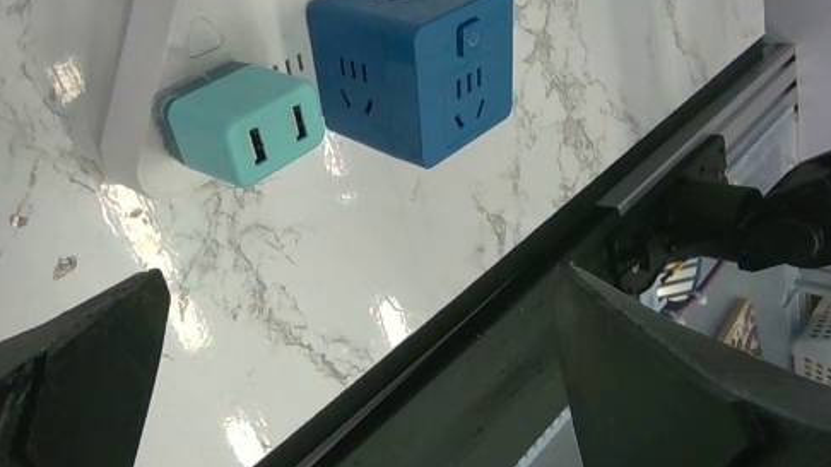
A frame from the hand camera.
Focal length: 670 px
Question: After a horizontal flip of the image, would the teal adapter sit on the right side of the blue cube socket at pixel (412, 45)? Return JSON.
Answer: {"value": "yes"}

Question: Suppose this photo were printed on window glass so it reads correctly from indoors. Seen from indoors, is the blue cube socket to the right or left of the teal adapter? Return JSON.
Answer: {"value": "right"}

